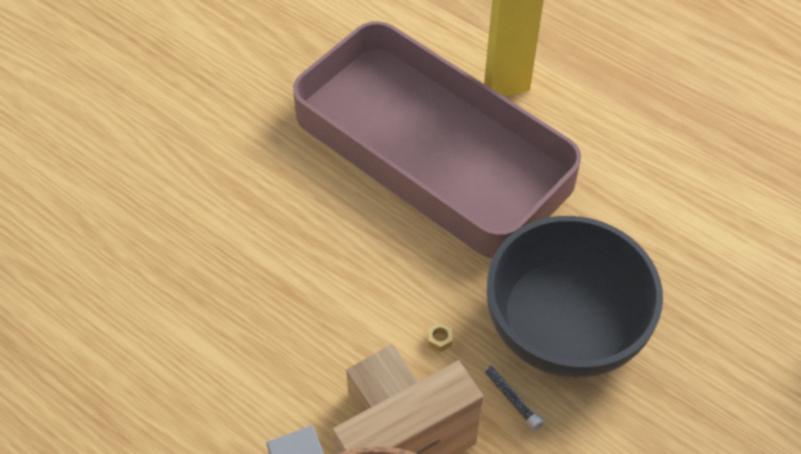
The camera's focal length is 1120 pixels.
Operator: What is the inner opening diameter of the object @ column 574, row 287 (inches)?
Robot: 3.4
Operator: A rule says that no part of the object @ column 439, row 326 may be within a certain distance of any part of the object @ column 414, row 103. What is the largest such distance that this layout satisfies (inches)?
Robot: 2.1
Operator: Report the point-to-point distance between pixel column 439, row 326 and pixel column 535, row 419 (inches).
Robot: 2.9
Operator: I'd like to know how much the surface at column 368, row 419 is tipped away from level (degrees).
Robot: 0
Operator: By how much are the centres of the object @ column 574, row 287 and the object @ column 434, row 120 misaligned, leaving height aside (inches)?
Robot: 5.5
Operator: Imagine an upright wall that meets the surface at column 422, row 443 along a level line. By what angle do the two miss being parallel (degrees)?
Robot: 3
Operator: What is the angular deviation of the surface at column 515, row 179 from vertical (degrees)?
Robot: 90
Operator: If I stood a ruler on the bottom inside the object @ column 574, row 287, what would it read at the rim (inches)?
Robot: 1.1
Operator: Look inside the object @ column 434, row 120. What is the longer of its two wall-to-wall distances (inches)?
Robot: 6.5
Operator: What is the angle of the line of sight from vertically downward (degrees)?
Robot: 34
